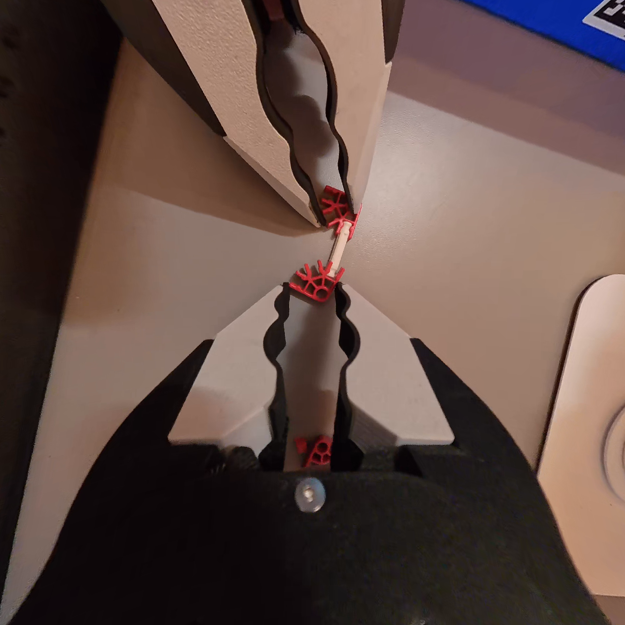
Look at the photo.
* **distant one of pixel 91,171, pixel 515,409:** pixel 515,409
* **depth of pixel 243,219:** 15.1 centimetres
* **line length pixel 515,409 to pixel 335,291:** 15.1 centimetres
